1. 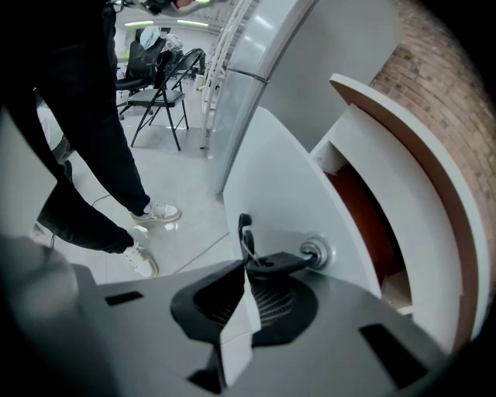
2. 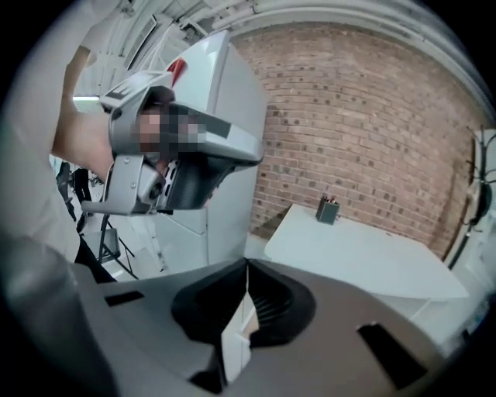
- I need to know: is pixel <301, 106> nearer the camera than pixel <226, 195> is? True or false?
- False
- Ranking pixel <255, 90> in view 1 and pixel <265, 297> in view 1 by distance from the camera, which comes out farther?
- I'd go with pixel <255, 90> in view 1.
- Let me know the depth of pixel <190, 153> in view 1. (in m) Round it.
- Somewhere near 0.93 m.
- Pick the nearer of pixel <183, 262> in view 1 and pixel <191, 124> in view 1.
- Closer: pixel <183, 262> in view 1
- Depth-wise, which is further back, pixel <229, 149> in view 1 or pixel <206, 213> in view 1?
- Pixel <206, 213> in view 1.
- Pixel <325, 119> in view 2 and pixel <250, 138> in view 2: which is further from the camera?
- Pixel <325, 119> in view 2, I'd say.
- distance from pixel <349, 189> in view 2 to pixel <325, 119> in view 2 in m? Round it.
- My estimate is 0.50 m.
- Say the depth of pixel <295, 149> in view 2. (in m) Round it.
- Maybe 0.76 m.
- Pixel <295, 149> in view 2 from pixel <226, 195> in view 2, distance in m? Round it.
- The distance is about 0.58 m.
